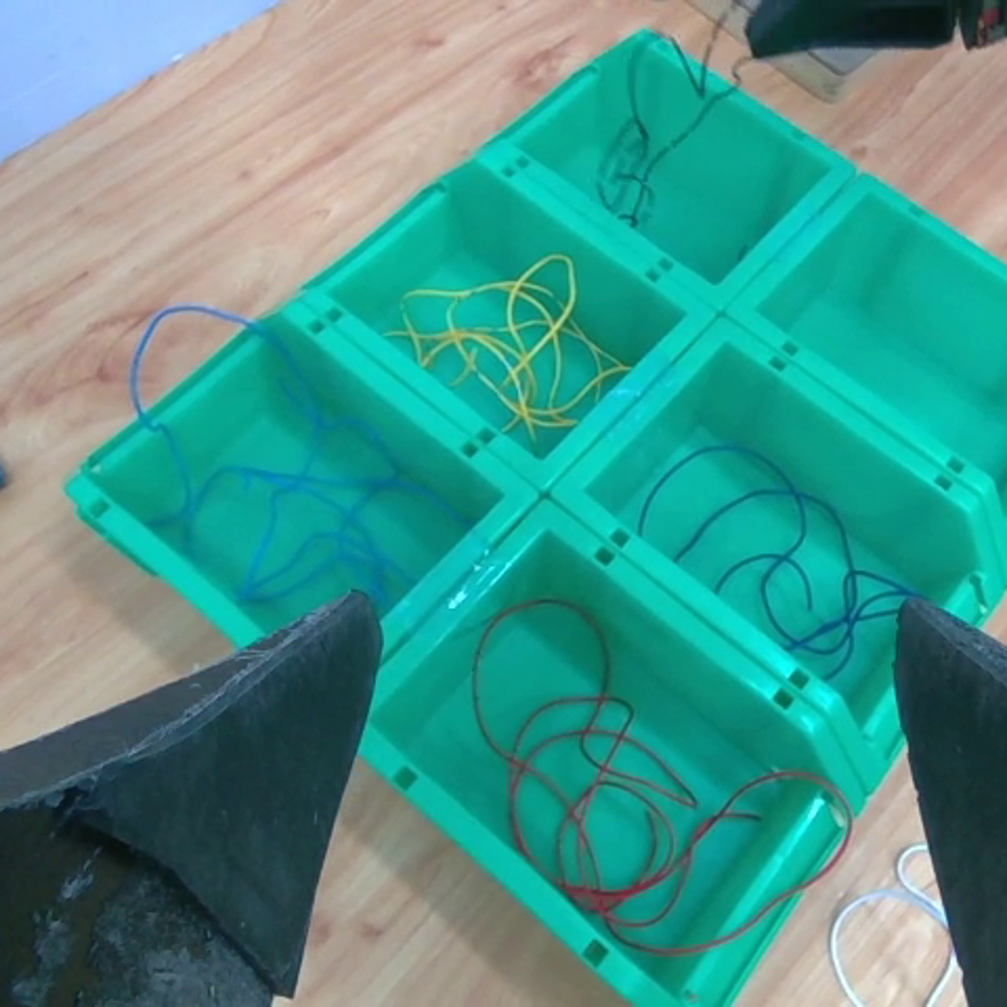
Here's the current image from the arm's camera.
How wide does the green bin tray at (254, 414) measure? I need it in centimetres. 11.9
